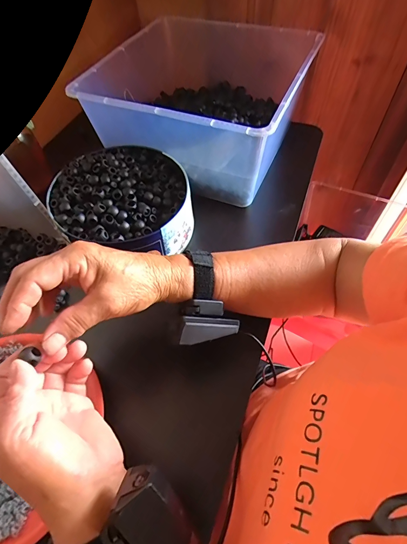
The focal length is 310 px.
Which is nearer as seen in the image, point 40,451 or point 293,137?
point 40,451

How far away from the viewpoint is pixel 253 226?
1.711ft

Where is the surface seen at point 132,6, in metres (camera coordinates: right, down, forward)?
(-0.166, -0.620, 0.732)

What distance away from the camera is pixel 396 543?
0.472 feet

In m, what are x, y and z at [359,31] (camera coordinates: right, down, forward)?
(0.266, -0.410, 0.535)

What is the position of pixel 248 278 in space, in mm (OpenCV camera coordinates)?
(45, 6, 316)

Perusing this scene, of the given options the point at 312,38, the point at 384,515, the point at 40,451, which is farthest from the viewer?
the point at 312,38

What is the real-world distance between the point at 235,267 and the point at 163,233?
4.47 inches

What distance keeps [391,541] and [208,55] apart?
0.685 m

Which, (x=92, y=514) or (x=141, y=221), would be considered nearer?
(x=92, y=514)

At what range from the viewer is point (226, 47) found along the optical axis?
0.555 metres

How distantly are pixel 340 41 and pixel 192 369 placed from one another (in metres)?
0.610

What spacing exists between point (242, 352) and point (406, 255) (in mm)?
228

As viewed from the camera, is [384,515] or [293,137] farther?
[293,137]

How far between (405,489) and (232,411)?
0.817 feet

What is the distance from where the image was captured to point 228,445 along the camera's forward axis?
368 mm

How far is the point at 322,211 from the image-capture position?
89.5 cm

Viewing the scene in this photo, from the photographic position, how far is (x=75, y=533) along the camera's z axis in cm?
19.1

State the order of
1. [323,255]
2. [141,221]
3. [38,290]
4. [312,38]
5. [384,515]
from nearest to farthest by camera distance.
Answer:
[384,515], [38,290], [323,255], [141,221], [312,38]

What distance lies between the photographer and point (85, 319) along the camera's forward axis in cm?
24.9

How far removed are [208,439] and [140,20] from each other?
36.22 inches

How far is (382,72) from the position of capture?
0.601 meters

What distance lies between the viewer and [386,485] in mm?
161
